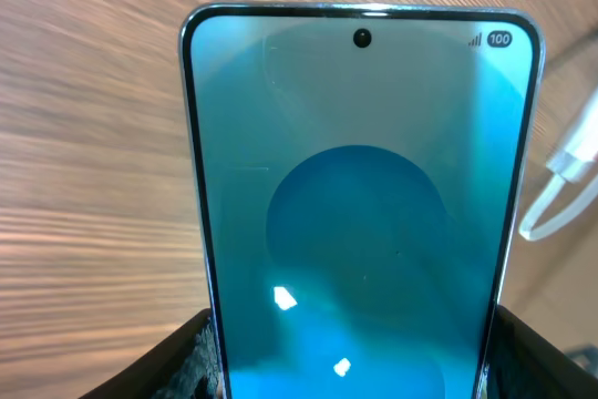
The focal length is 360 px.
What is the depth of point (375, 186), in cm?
7.7
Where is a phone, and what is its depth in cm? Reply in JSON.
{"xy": [359, 103], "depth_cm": 7.2}
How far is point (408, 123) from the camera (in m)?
0.07
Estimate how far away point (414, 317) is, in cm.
8.7
